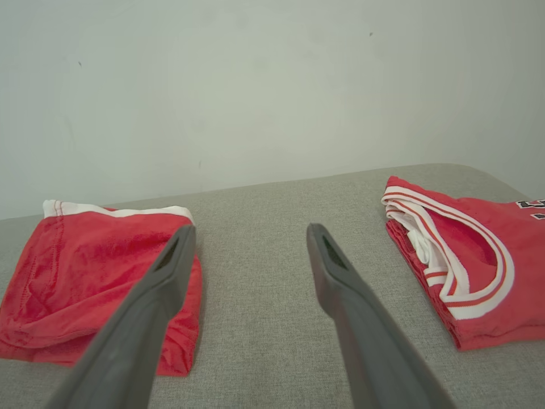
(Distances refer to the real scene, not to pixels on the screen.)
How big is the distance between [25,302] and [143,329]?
0.238 m

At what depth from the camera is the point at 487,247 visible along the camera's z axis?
0.802 feet

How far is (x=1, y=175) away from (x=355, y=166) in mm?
859

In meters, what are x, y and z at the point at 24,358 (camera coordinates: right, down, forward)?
(-0.190, 0.117, 0.191)

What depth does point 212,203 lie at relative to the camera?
0.440 meters

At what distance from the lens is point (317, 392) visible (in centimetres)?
18.1

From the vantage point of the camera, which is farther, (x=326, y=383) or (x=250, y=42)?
(x=250, y=42)

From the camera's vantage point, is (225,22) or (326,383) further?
(225,22)

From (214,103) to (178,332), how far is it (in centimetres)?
50.4

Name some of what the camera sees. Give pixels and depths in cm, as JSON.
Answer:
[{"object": "jersey", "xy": [101, 265], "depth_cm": 24.4}]

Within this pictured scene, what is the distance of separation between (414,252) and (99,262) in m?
0.293

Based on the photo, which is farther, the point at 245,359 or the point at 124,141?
the point at 124,141

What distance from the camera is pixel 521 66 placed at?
0.575m

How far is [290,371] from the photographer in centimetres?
19.4

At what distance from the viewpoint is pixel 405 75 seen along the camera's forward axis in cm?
58.1

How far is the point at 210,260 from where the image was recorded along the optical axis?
0.303 meters

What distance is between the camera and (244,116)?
610 millimetres

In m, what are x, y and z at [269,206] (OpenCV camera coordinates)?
(-0.005, 0.003, 0.402)
